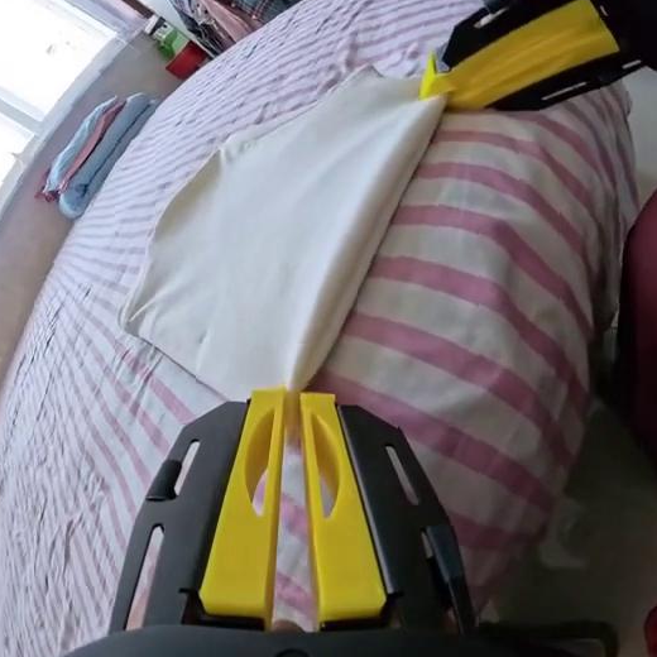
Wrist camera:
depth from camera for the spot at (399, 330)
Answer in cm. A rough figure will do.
That's 24 cm.
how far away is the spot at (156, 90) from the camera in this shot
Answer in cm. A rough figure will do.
Somewhere near 234 cm.
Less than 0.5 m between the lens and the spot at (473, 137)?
Yes
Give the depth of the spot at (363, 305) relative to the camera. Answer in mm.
I'd estimate 255 mm.
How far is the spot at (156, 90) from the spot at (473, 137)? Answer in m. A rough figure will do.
About 3.09 m.
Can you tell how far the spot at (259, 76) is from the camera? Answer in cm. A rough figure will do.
74 cm or so.
